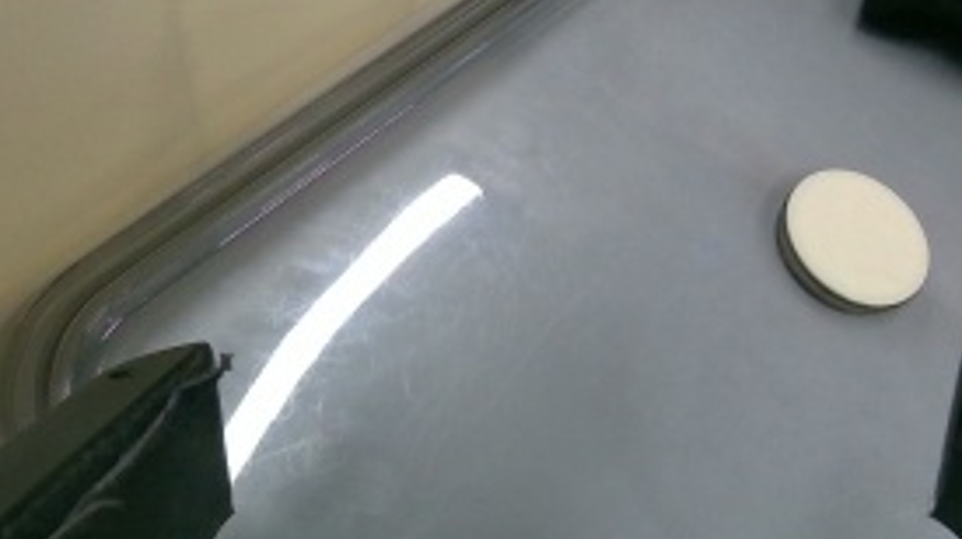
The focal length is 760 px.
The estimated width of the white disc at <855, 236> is 3.6 centimetres.
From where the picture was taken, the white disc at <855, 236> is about 17.2 centimetres away.
